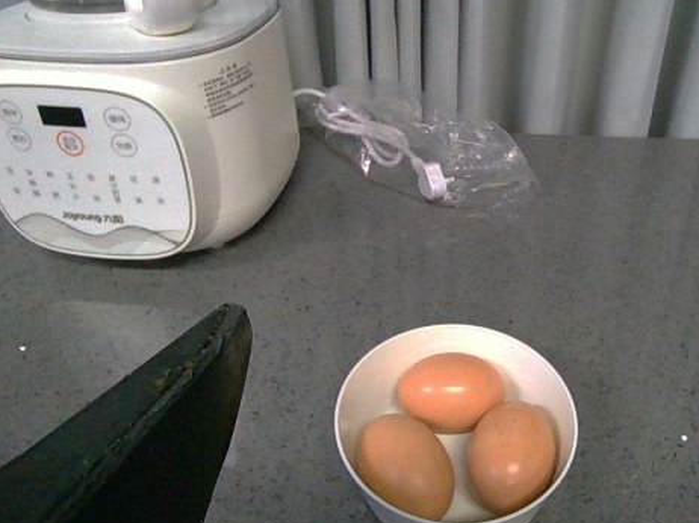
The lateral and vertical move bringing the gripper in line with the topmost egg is 0.0 inches to the left and 7.0 inches down.
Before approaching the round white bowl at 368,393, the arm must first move 1.7 inches to the left and 7.3 inches down.
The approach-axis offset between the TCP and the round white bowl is 5.8 inches.
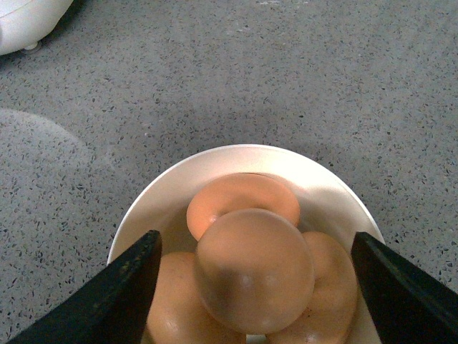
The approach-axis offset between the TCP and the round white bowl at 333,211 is 1.3 inches.
